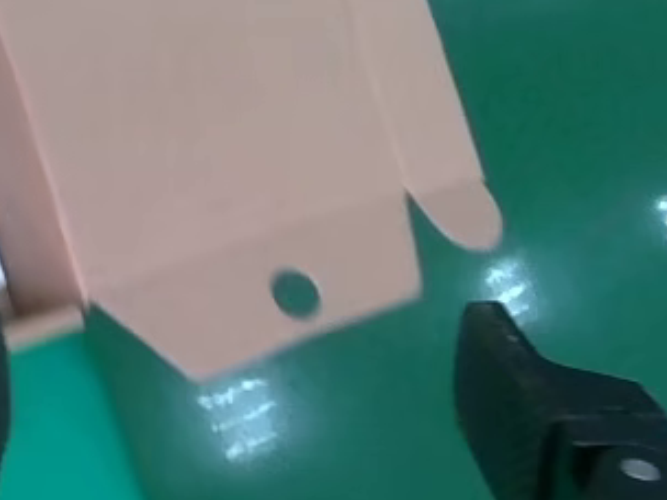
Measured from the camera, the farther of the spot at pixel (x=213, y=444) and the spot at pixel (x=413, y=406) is the spot at pixel (x=413, y=406).
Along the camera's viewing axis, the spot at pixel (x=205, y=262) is 0.383 m out.
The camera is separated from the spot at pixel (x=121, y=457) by 0.407 m.
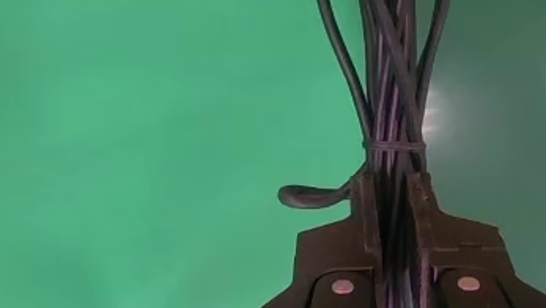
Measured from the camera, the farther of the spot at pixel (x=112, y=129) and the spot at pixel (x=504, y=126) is the spot at pixel (x=504, y=126).
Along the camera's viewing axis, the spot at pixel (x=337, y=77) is 0.422 m out.
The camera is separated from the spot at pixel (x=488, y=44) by 0.474 m.
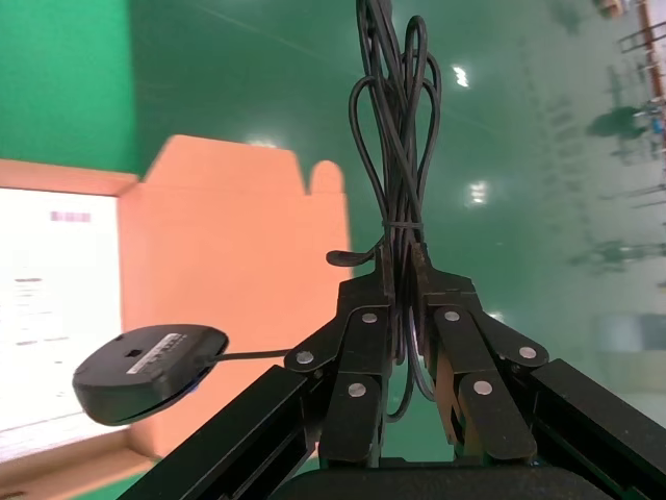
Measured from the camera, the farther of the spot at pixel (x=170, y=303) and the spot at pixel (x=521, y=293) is the spot at pixel (x=521, y=293).
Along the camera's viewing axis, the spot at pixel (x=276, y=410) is 0.088 m out.
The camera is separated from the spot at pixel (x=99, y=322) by 0.404 m.
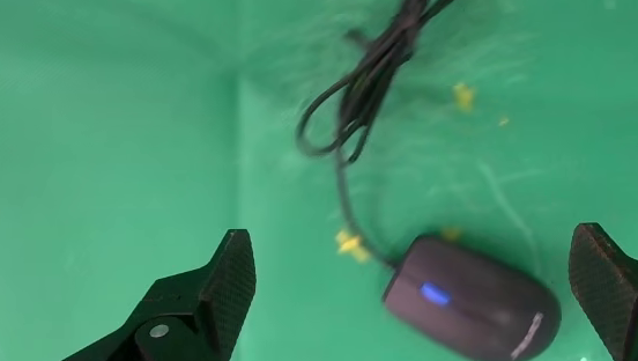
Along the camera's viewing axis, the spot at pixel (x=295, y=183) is 0.263 m out.
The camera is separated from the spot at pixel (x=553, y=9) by 0.248 m.
